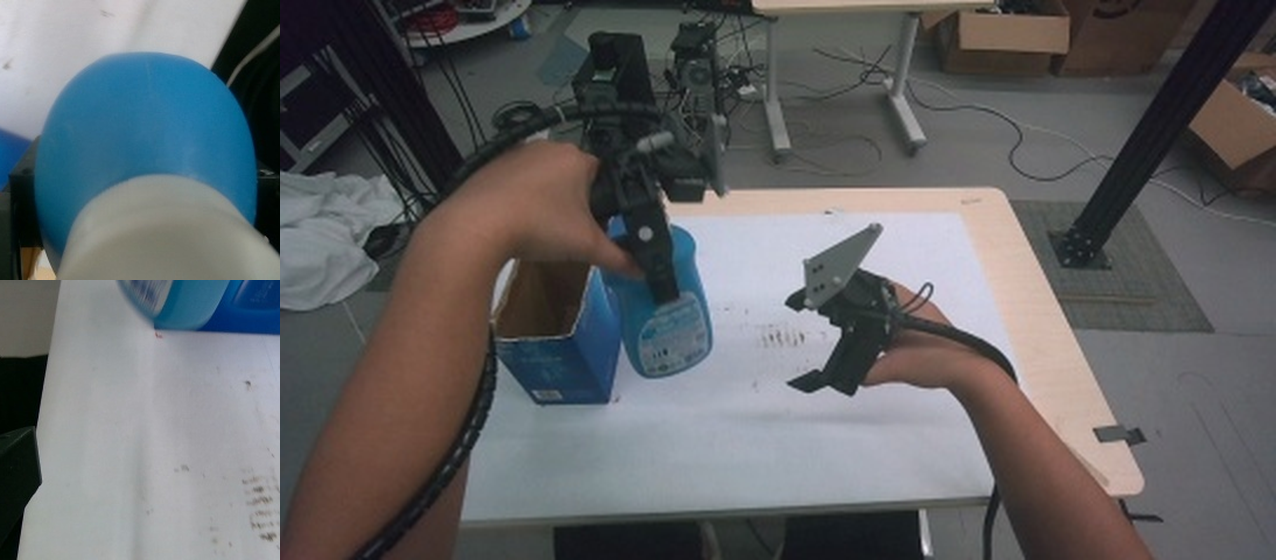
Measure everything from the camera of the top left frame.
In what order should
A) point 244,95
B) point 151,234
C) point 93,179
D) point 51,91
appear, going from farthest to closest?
1. point 244,95
2. point 51,91
3. point 93,179
4. point 151,234

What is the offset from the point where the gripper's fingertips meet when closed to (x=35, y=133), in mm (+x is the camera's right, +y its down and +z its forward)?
(-144, -17, 233)

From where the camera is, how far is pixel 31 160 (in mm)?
96

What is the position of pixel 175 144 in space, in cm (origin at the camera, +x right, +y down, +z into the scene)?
(1.0, 0.1, 7.7)

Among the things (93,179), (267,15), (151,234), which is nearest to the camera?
(151,234)

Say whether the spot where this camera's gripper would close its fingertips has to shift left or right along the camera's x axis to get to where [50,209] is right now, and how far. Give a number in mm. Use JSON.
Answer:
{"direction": "left", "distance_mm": 23}

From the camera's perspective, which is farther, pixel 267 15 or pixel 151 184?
pixel 267 15

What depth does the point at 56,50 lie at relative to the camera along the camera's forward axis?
0.32m

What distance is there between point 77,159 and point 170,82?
0.04 m

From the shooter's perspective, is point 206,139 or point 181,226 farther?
point 206,139

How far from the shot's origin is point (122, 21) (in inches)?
12.78

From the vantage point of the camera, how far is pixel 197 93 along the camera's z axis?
8.6 cm

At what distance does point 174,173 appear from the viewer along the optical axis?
0.07 metres

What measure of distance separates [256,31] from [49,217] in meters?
0.46

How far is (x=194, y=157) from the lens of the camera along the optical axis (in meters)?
0.08

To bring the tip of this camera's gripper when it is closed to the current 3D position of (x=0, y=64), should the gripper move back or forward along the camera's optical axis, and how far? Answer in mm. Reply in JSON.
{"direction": "forward", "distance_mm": 195}

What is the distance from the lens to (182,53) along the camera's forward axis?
354mm

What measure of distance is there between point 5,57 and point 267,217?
0.33m

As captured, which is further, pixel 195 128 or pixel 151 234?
pixel 195 128

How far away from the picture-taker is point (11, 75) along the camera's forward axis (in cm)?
31.6

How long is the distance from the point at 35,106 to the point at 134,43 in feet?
0.52

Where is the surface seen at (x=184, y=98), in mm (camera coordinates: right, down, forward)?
(14, -13, 84)

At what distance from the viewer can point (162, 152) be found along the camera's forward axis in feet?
0.25

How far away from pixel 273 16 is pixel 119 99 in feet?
1.42

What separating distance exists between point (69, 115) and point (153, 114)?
2.8 centimetres

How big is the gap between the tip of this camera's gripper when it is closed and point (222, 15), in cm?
31.2

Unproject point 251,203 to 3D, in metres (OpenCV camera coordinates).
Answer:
(0.035, 0.020, 0.087)
